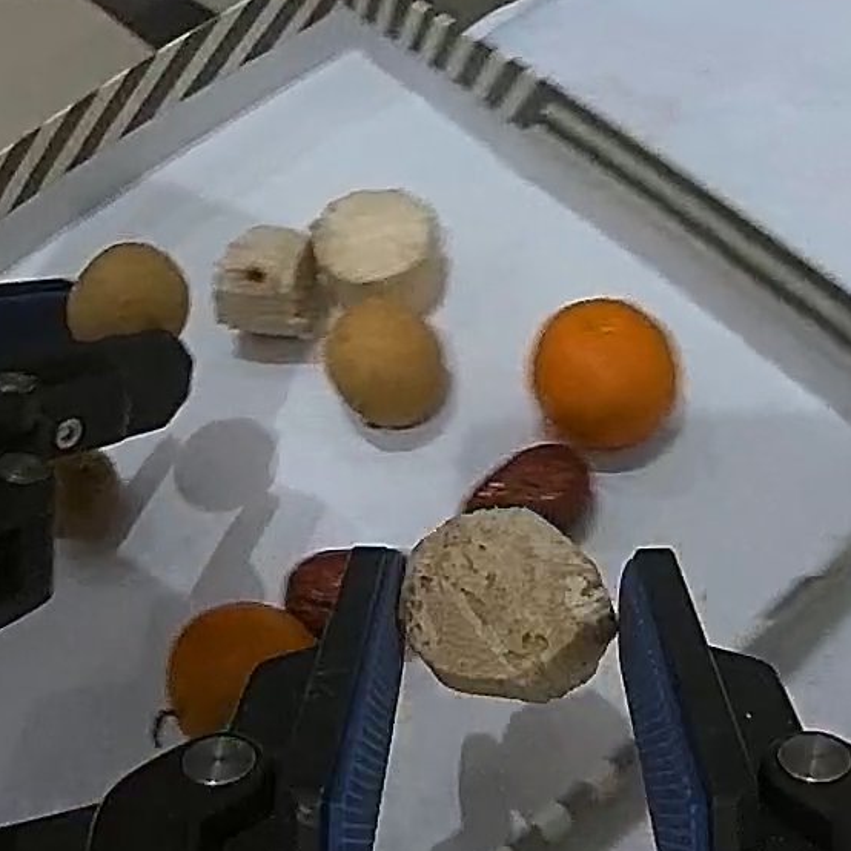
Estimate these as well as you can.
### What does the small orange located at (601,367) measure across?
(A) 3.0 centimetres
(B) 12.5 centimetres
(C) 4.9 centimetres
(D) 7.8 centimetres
(A) 3.0 centimetres

